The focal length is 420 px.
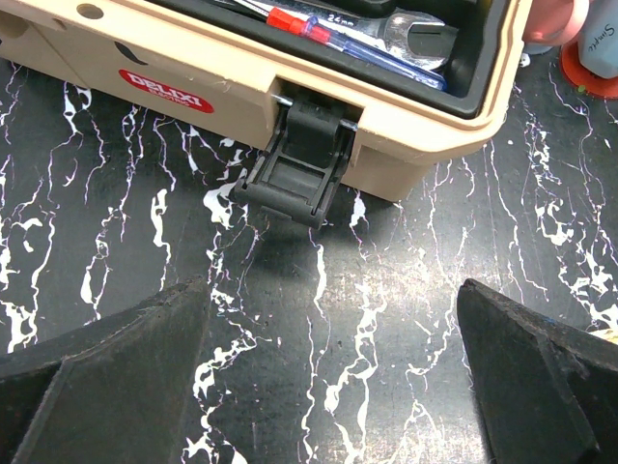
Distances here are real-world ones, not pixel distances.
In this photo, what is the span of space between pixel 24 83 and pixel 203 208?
0.695 feet

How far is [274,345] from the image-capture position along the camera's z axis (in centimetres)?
35.3

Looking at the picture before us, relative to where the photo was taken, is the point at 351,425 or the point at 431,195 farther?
the point at 431,195

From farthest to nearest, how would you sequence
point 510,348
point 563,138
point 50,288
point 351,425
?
point 563,138 → point 50,288 → point 351,425 → point 510,348

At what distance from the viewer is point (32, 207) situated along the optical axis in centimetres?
38.2

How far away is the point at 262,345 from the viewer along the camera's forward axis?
353mm

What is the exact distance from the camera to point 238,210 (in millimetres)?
381

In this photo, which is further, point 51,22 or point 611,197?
point 611,197

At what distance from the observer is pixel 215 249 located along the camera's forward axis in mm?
372

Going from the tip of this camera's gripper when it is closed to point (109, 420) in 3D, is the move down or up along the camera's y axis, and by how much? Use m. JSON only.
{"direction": "down", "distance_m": 0.019}

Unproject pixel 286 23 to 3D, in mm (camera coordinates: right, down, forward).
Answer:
(-14, -132, 267)

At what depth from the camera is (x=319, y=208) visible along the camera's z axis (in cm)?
23.3

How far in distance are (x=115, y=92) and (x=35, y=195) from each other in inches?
4.57

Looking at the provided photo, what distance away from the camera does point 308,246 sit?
1.223 feet

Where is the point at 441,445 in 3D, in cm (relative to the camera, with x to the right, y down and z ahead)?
(10.9, 17.5, 33.3)

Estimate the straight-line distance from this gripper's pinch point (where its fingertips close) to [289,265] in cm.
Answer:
22.2

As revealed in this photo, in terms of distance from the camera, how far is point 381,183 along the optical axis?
1.105 feet

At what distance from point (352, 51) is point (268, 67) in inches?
2.64

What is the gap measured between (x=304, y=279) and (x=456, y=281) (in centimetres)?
13.5

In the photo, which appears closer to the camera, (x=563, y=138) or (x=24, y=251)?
(x=24, y=251)

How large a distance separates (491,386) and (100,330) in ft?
0.334

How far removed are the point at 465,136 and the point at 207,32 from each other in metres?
0.147

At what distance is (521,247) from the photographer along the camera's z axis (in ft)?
1.222

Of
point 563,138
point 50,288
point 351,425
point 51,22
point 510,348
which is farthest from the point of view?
point 563,138

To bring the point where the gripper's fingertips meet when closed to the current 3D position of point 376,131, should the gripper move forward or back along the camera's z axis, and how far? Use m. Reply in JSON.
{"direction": "forward", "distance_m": 0.063}

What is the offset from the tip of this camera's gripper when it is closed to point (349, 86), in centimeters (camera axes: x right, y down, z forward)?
(1.3, -9.5, 6.9)

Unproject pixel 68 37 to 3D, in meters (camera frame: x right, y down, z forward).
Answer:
(-0.164, -0.133, 0.297)
